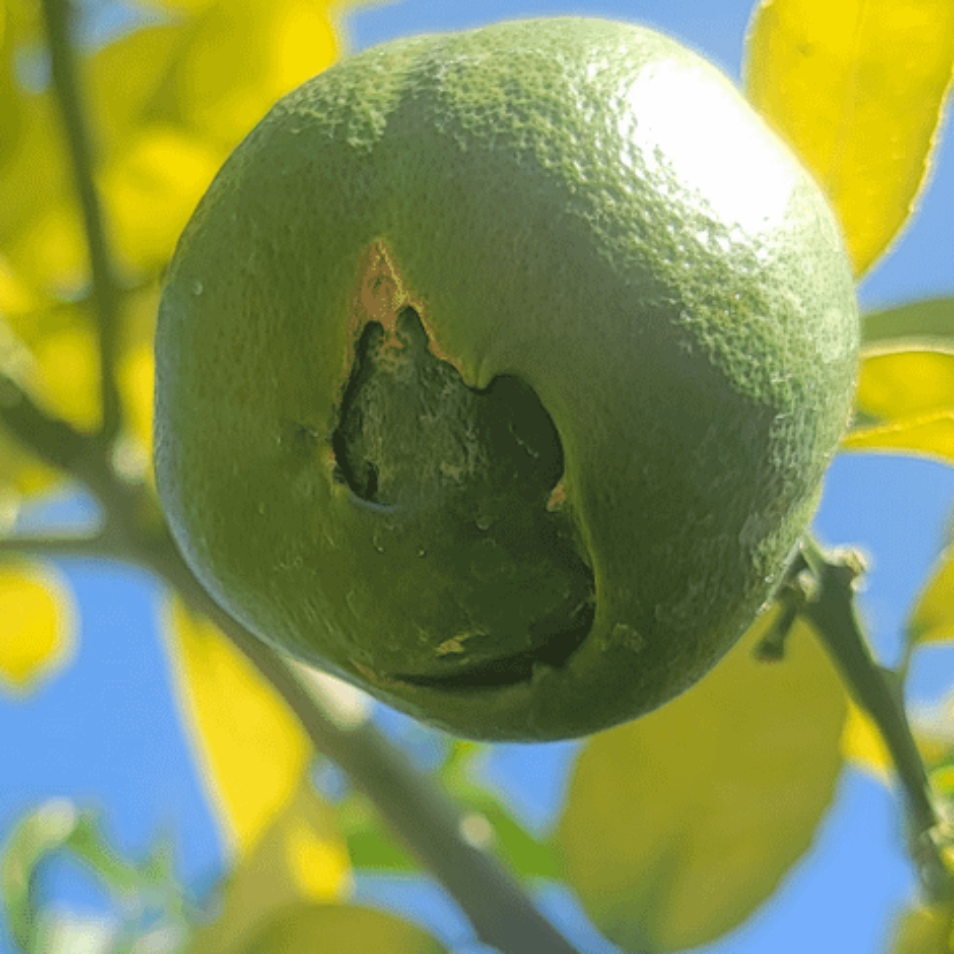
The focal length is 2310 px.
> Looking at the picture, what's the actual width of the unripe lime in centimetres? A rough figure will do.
Somewhere near 6cm.
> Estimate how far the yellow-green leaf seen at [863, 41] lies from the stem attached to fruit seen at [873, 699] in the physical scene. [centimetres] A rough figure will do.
I'd say 6cm.
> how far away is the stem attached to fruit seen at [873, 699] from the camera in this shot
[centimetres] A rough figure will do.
The stem attached to fruit seen at [873, 699] sits about 22cm away.
